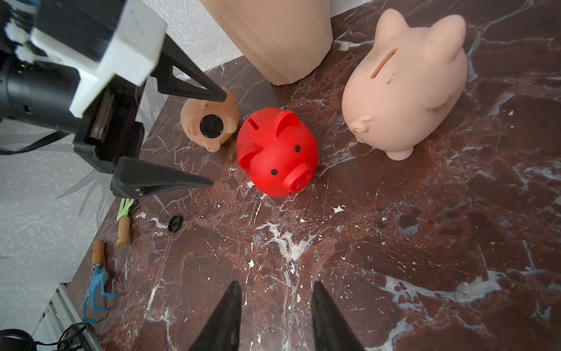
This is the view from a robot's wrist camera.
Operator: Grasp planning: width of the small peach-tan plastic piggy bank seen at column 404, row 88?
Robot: About 3.7 in.
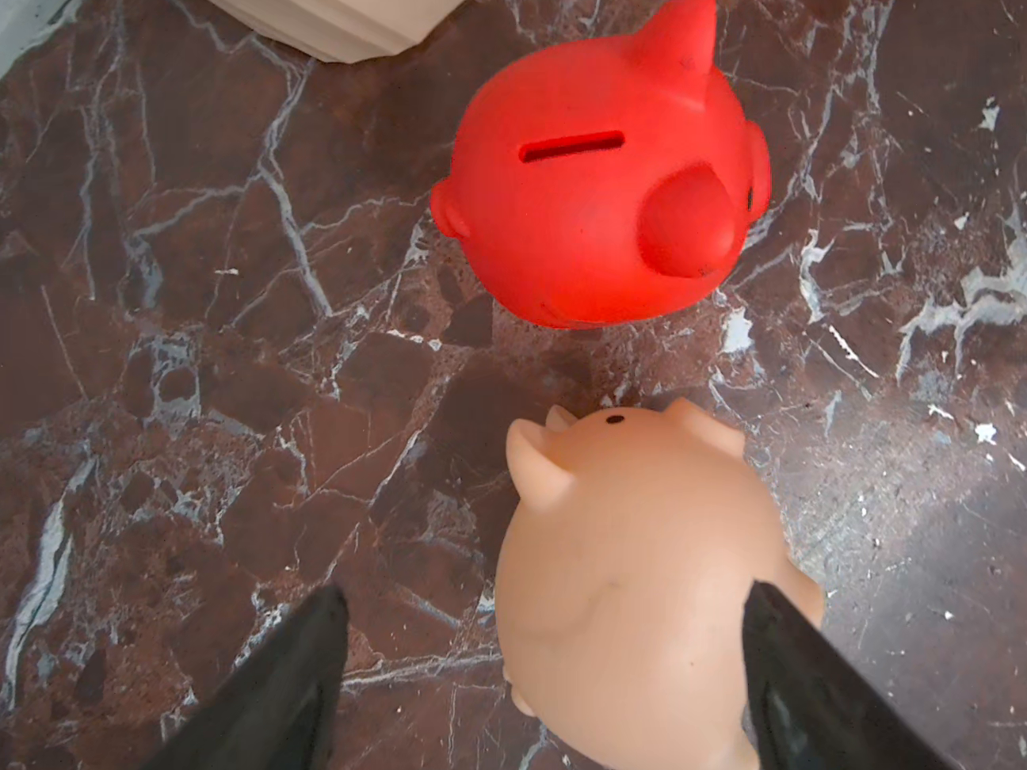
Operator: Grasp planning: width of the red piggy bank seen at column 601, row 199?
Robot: About 4.1 in.
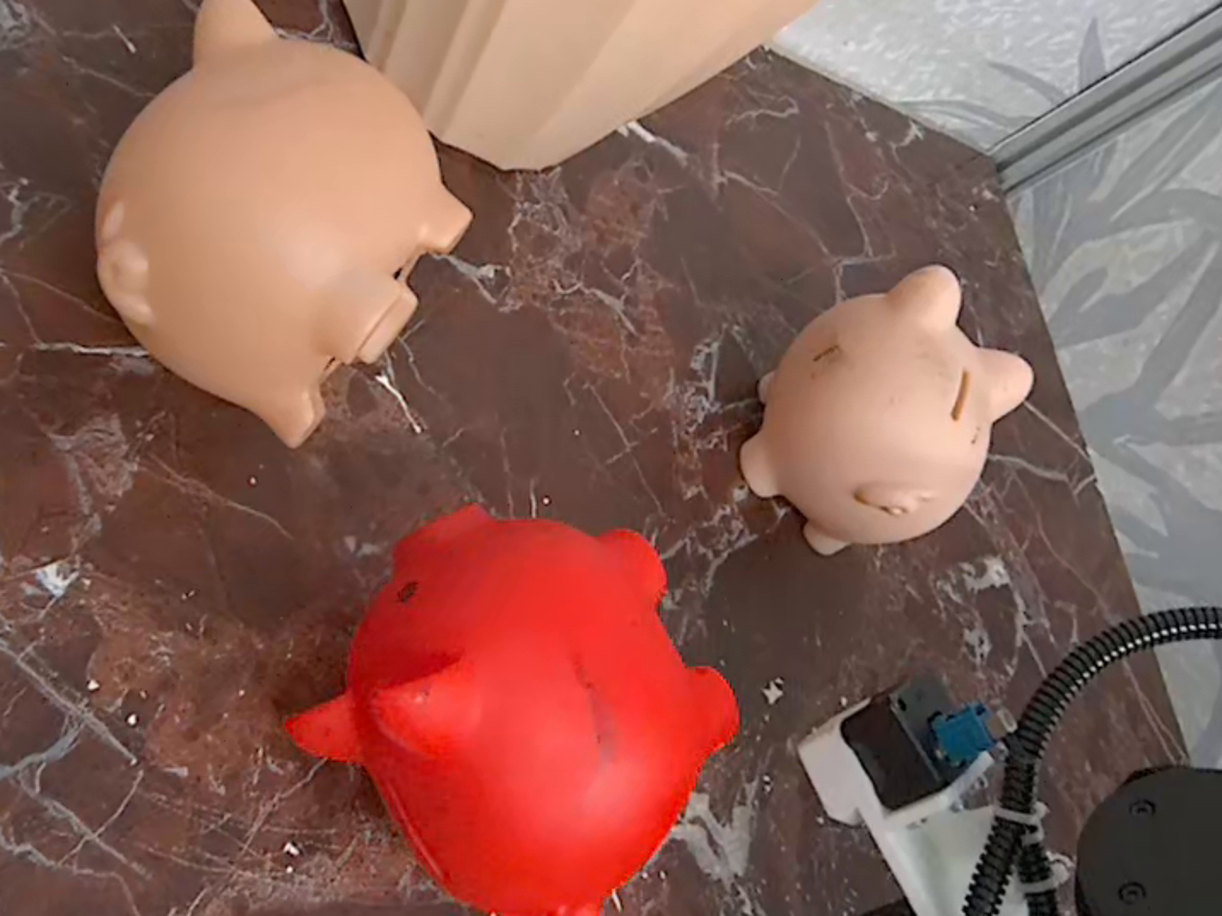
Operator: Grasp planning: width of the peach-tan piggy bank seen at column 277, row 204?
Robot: About 3.9 in.
